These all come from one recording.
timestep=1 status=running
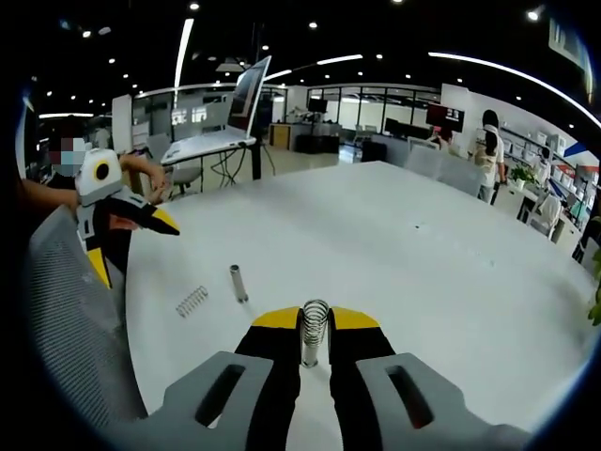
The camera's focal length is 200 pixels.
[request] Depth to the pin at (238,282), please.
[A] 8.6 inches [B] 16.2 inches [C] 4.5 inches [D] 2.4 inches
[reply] [A]
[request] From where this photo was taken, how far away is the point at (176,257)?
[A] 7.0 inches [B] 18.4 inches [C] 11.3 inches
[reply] [C]
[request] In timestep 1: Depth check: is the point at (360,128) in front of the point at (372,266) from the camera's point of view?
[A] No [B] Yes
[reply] [A]
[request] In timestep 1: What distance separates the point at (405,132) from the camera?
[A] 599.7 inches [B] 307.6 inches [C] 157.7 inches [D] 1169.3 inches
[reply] [C]
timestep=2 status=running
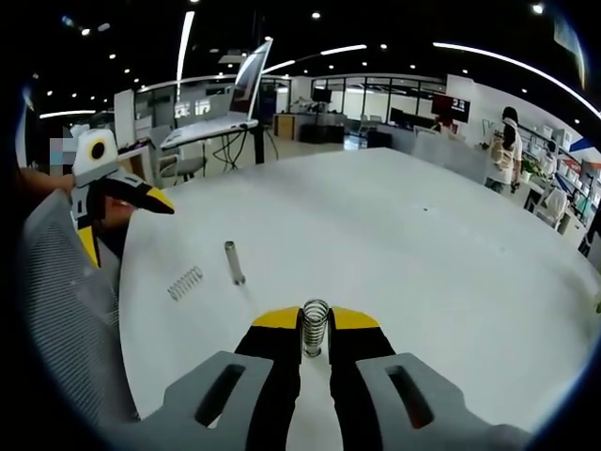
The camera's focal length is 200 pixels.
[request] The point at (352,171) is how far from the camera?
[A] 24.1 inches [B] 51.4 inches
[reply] [A]
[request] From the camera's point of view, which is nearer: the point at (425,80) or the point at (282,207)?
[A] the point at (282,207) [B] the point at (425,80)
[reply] [A]
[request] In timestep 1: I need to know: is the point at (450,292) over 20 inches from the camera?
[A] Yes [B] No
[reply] [B]
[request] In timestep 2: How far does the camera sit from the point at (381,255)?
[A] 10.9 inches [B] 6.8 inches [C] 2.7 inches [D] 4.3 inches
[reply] [A]
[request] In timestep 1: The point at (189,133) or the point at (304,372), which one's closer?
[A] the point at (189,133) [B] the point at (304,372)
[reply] [B]
